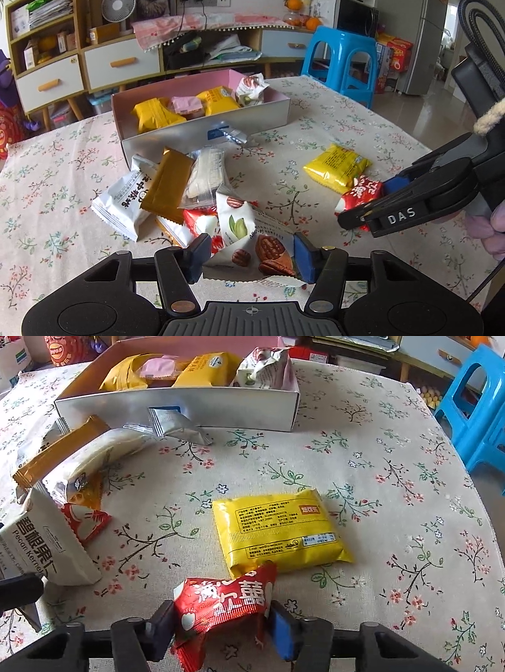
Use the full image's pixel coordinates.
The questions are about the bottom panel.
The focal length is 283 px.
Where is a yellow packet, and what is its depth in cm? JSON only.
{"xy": [279, 534], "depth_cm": 17.2}
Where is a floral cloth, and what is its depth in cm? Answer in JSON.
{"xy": [392, 454], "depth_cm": 25.0}
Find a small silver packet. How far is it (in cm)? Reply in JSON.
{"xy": [175, 425], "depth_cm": 22.2}
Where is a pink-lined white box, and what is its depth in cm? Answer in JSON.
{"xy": [184, 406], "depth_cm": 24.5}
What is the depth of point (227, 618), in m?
0.12
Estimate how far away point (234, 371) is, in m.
0.27
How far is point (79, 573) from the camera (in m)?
0.17
